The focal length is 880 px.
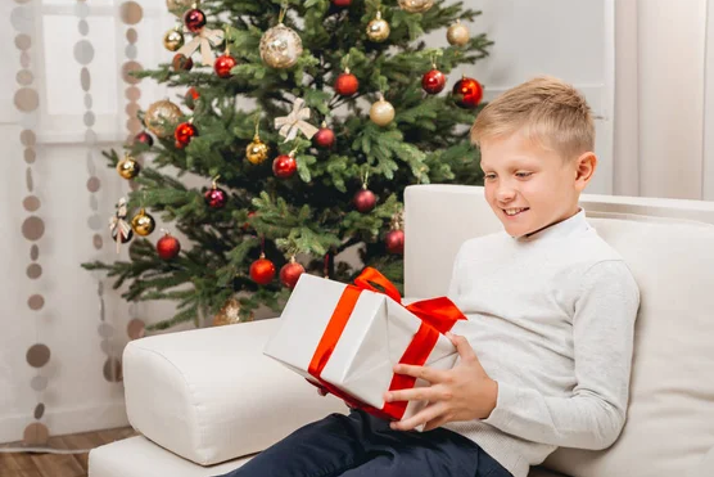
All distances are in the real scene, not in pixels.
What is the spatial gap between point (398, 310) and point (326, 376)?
0.14 m

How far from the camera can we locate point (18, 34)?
2.90m

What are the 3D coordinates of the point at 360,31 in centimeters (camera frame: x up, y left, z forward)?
(59, -1, 253)

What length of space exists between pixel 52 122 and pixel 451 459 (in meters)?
2.17

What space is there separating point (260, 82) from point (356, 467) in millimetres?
1410

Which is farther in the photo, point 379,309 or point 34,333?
point 34,333

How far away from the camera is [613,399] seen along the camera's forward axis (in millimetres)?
1307

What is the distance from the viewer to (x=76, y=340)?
3124 mm

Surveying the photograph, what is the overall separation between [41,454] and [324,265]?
46.7 inches

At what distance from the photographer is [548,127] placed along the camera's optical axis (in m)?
1.40

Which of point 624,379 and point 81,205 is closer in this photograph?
point 624,379

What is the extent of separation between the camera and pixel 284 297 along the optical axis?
8.14 feet

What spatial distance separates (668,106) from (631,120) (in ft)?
0.49

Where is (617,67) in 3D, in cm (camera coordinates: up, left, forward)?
(48, -73, 246)

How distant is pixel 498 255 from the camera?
152 centimetres

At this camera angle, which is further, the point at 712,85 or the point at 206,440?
the point at 712,85

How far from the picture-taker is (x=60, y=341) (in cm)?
310

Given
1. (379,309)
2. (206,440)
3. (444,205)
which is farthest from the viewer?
(444,205)

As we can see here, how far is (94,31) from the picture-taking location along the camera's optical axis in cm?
301

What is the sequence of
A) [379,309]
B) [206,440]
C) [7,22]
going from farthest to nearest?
[7,22], [206,440], [379,309]

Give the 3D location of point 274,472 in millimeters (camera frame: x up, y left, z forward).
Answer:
(-353, 125, 1330)

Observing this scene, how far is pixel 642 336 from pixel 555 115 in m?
0.37

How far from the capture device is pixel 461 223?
1.83 metres
